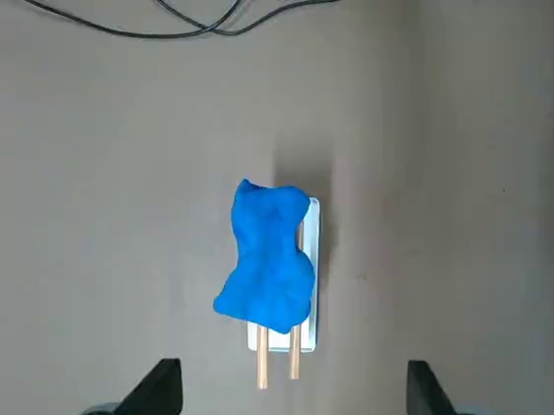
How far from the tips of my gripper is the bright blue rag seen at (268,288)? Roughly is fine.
Around 27 cm, I'd say.
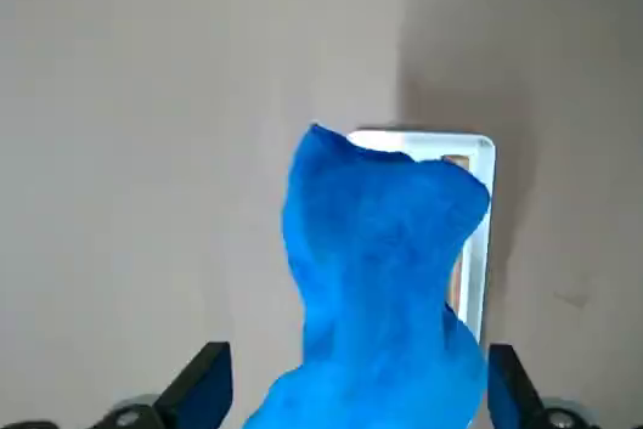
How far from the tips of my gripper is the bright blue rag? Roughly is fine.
Around 7 cm, I'd say.
